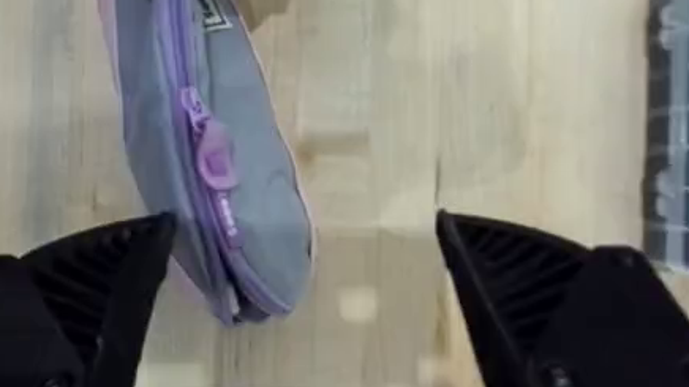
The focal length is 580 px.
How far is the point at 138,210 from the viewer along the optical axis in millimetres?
343

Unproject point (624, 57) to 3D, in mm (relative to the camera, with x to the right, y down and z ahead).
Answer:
(183, -90, 391)

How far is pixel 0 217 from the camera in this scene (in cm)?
33.3

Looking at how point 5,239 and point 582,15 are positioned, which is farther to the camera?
point 582,15

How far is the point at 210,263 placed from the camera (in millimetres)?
259

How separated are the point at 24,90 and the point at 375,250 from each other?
235mm

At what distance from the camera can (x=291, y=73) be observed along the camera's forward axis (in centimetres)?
35.7

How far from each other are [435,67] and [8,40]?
0.860 feet

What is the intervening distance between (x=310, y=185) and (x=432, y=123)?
0.285ft

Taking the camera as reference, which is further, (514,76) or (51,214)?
(514,76)

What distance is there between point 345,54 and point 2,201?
22.7 centimetres

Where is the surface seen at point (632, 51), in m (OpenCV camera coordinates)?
(0.189, -0.094, 0.391)

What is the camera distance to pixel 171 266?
347 millimetres

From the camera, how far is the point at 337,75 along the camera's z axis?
36.1 centimetres

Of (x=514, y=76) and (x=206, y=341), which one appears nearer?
(x=206, y=341)

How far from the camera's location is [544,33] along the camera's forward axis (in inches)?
15.04

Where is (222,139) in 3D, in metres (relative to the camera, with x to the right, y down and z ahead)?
(-0.055, -0.024, 0.253)

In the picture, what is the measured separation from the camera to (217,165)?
25.3 cm

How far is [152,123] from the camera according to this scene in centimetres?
26.2

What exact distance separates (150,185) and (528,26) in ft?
0.848

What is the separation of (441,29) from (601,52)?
10.8 centimetres
